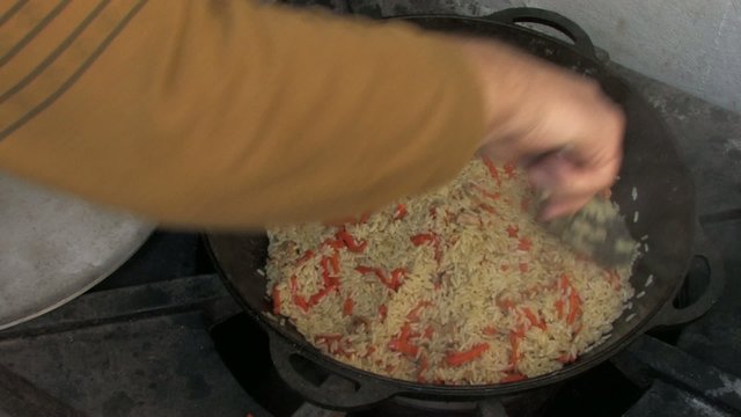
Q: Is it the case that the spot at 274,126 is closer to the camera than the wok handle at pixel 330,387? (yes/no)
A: Yes.
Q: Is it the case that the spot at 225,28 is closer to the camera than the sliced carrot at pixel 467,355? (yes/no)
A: Yes.
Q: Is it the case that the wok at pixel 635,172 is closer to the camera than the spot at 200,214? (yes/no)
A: No.
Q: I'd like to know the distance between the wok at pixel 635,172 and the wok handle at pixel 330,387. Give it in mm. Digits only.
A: 373
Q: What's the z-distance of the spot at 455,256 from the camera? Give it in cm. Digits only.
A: 108.8
